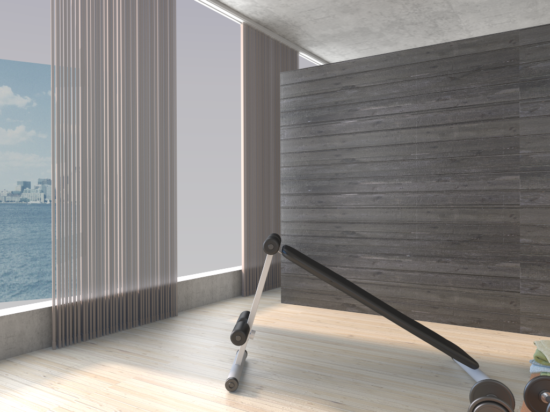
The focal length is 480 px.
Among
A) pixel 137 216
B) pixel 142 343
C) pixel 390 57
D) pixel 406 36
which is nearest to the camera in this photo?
pixel 142 343

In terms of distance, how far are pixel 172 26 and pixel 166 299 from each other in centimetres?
223

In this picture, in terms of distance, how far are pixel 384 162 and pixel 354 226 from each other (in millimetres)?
591

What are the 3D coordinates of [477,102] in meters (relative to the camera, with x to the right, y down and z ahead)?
(1.49, -0.76, 3.50)

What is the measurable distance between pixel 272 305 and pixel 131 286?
4.41ft

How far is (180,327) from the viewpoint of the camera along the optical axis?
355cm

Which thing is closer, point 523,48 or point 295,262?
point 295,262

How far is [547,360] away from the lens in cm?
239

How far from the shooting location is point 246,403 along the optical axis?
2186 mm

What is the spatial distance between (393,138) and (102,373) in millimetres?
2700

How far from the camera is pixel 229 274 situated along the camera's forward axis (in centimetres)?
464

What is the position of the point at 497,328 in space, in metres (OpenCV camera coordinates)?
(1.60, 0.88, 3.43)

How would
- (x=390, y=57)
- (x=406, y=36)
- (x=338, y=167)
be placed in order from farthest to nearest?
(x=406, y=36) → (x=338, y=167) → (x=390, y=57)

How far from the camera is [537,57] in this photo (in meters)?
3.29

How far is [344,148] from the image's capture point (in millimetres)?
4076

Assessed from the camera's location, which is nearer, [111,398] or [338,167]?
[111,398]

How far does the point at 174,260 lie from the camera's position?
3939mm

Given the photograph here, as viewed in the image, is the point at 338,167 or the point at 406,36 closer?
the point at 338,167

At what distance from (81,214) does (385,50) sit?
13.5 feet

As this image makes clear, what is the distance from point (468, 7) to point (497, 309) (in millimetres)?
2832

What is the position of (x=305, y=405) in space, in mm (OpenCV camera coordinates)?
(138, 908, 2161)

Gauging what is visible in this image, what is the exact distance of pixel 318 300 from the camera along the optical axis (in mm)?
4213

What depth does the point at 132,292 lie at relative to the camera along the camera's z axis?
356cm
